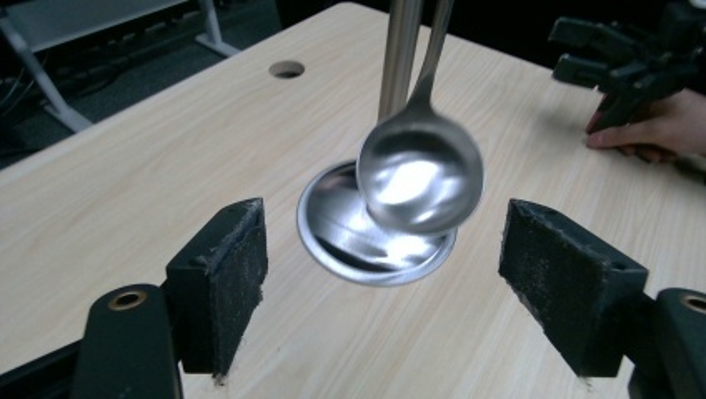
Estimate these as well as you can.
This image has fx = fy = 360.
distant one of pixel column 72, row 132, pixel column 616, row 328	pixel column 72, row 132
pixel column 630, row 195 to pixel column 512, row 173 dist	12.2 cm
ladle (x, y)	column 422, row 178
